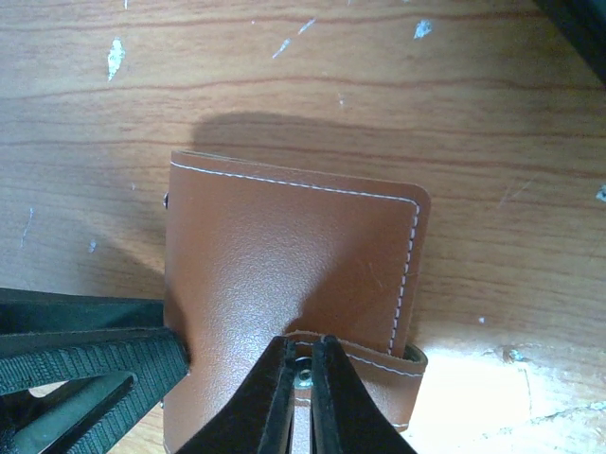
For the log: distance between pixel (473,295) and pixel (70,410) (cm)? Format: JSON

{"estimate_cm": 12.8}

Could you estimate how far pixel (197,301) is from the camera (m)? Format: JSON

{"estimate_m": 0.120}

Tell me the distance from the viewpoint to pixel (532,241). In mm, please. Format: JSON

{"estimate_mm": 92}

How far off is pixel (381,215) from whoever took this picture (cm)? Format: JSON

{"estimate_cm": 9.9}

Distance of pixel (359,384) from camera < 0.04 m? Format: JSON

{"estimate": false}

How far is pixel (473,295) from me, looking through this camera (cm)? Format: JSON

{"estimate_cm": 9.9}

